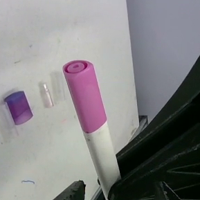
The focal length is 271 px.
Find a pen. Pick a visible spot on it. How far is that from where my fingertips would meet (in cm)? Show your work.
Where the fingertips would meet: at (123, 183), depth ≈ 14.8 cm
Pen: at (100, 151), depth ≈ 13.0 cm
Ahead = object depth − fingertip depth = 13.0 − 14.8 = -1.8 cm
Right of the fingertips ≈ -1.0 cm
Down from the fingertips ≈ -1.9 cm
Distance = √(ahead² + right² + down²) = √((-1.8)² + (-1.0)² + (-1.9)²) = 2.8 cm
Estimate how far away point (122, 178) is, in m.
0.154
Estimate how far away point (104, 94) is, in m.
0.532
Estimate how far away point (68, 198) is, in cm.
11.1
